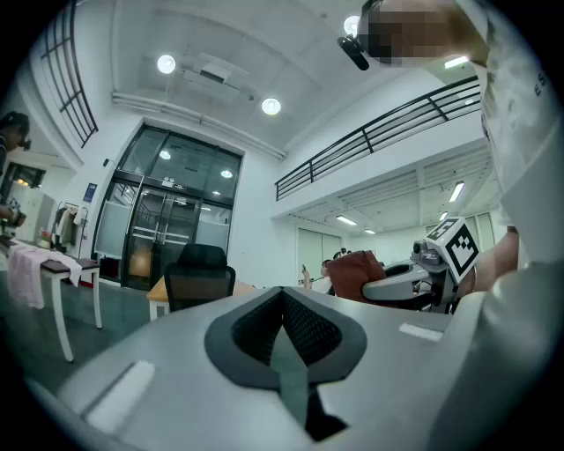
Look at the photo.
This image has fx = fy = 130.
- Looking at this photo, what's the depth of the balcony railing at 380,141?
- 1.901 m
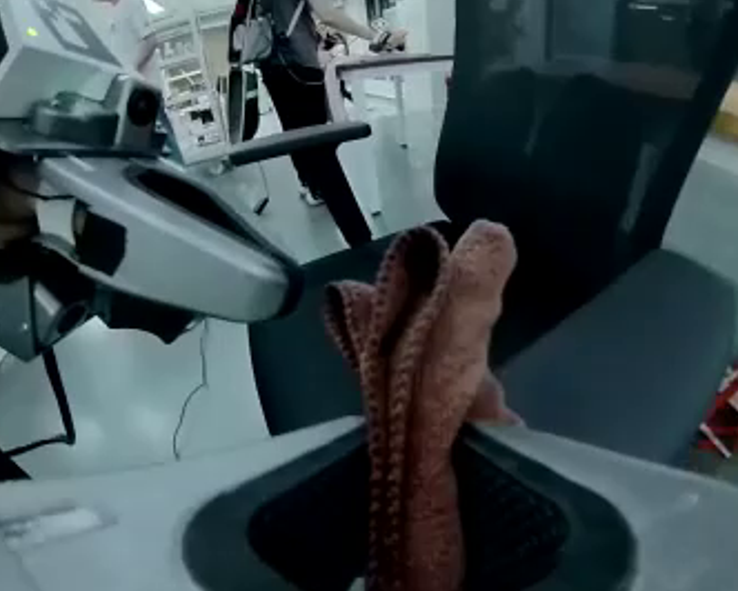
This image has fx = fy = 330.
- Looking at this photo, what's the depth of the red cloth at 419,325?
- 0.092 m
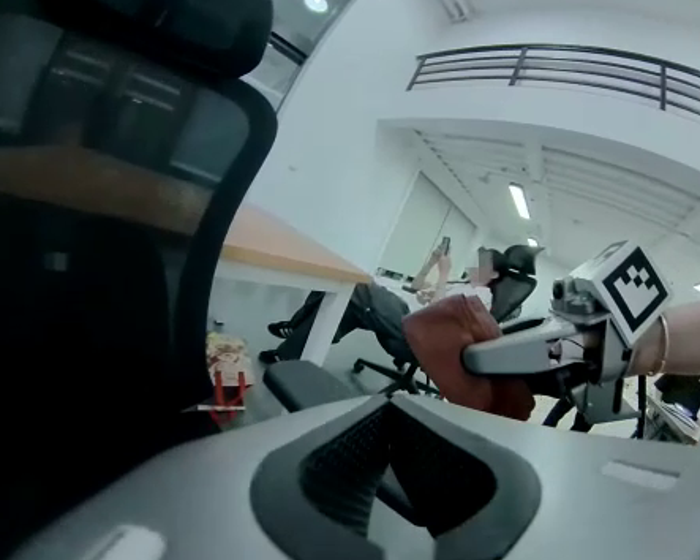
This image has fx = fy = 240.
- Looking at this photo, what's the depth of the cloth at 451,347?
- 0.205 m
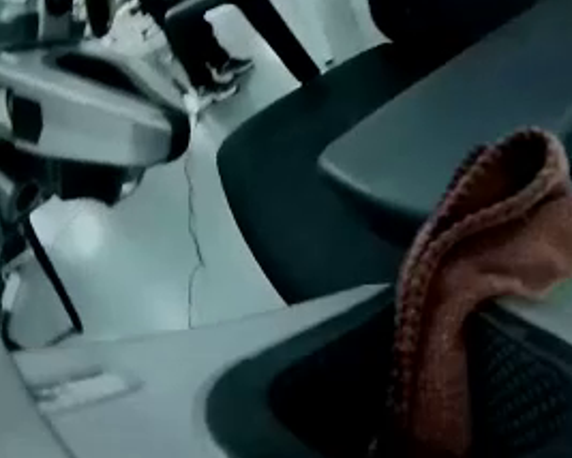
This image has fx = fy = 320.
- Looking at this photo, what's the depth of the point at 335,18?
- 1.940 m
